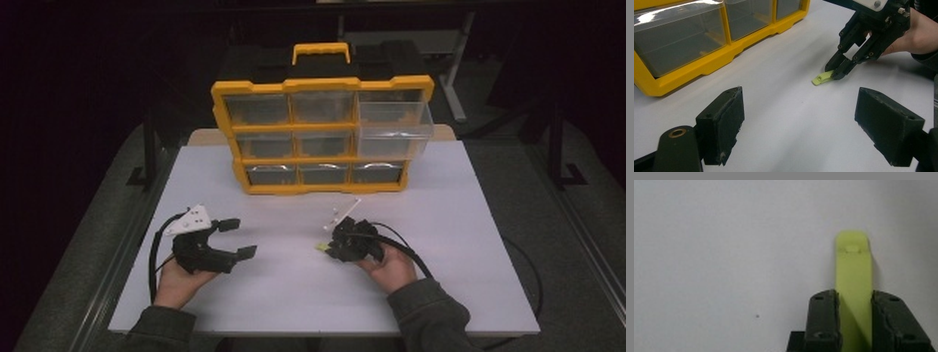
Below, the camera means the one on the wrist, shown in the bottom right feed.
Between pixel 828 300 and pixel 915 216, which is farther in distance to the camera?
pixel 915 216

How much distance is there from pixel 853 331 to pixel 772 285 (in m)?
0.047

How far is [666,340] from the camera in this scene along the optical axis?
0.388 feet

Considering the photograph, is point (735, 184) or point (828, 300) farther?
point (735, 184)

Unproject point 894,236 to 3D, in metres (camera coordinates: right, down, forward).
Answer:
(0.046, -0.012, 0.123)

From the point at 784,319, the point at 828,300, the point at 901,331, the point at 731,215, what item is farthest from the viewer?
the point at 731,215

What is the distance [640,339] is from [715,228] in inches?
2.08

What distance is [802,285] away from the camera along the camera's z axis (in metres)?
0.120

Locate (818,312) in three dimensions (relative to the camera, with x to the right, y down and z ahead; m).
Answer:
(0.009, 0.013, 0.081)

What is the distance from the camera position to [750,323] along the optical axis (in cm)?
11.6

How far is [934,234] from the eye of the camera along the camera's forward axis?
12.1 centimetres

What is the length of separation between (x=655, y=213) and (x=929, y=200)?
4.71 inches

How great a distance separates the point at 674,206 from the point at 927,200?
111mm

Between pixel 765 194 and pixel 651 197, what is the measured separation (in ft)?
0.166

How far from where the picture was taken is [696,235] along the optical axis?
5.26 inches

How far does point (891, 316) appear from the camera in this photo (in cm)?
7.3

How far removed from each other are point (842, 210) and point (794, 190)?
0.024 meters

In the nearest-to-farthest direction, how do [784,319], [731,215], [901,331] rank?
1. [901,331]
2. [784,319]
3. [731,215]

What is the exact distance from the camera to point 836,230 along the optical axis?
0.127 meters

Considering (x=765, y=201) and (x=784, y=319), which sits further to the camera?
(x=765, y=201)

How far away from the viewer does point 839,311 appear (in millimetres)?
86

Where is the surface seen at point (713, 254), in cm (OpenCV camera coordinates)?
(-3.0, -0.4, 12.9)

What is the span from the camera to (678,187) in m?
0.144
